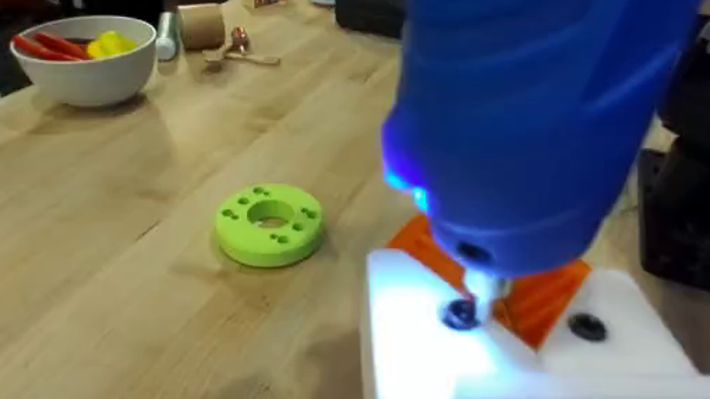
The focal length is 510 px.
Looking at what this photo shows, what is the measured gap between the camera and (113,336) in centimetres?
33.5

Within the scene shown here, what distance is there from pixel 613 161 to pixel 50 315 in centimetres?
37.1

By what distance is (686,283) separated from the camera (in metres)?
0.406

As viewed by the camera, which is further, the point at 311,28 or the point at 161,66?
the point at 311,28

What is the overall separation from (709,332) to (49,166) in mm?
575

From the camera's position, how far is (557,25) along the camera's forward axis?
0.076 m

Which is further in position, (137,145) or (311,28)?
(311,28)

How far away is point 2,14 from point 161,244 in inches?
81.48

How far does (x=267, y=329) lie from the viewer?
1.139 ft

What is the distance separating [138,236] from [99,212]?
2.06 inches

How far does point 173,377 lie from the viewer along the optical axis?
314mm

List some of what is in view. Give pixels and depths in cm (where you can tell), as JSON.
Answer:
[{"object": "white bowl", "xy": [84, 69], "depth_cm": 51.6}, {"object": "dark screw", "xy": [461, 313]}]

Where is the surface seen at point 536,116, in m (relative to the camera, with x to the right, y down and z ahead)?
(0.029, -0.013, 0.081)

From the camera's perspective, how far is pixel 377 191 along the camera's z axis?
1.580 feet

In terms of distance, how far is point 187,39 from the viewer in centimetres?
71.6

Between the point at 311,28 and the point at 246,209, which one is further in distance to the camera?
the point at 311,28

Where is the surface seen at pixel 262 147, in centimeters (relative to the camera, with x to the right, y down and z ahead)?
(-9.7, -5.5, 53.2)

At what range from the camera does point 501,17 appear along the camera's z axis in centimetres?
7.7
